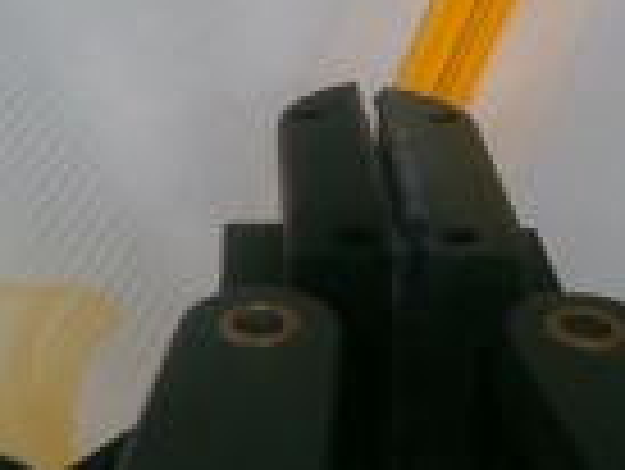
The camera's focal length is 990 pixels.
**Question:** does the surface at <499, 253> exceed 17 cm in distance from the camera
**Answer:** No

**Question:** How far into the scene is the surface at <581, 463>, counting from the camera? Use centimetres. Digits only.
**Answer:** 5.9

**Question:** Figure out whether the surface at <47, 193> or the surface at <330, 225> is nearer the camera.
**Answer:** surface at <330, 225>

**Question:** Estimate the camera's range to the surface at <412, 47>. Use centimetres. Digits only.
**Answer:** 12.1

